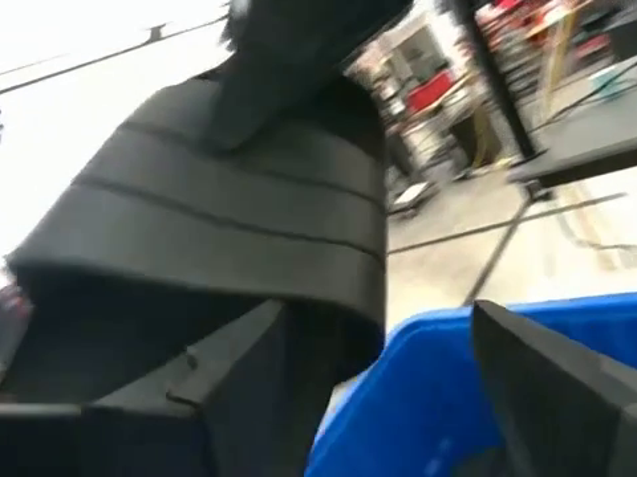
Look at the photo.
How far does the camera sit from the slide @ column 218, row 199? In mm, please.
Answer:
Looks like 141 millimetres.
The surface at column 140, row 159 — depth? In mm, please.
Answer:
Roughly 140 millimetres.
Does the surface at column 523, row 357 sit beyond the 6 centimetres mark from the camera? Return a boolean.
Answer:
true
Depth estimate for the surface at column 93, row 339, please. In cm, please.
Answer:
13.7 centimetres from the camera.
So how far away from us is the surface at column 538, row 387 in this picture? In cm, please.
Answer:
The surface at column 538, row 387 sits about 7.4 centimetres away.
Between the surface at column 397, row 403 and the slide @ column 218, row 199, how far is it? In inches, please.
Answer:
Close to 15.9 inches.
